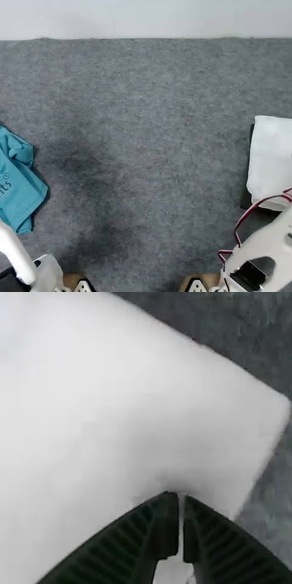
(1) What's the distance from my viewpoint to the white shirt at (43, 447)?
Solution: Somewhere near 17.6 centimetres.
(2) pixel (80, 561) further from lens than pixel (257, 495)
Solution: No
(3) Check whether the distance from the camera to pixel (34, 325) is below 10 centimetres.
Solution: No
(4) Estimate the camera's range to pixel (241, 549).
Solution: Its depth is about 10.4 centimetres.
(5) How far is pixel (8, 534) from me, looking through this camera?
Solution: Roughly 17.2 centimetres from the viewpoint.
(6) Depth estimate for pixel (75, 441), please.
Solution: I'd say 17.7 centimetres.
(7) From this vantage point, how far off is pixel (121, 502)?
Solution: Approximately 18.4 centimetres.
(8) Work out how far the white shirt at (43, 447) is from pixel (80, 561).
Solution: ~8.3 centimetres
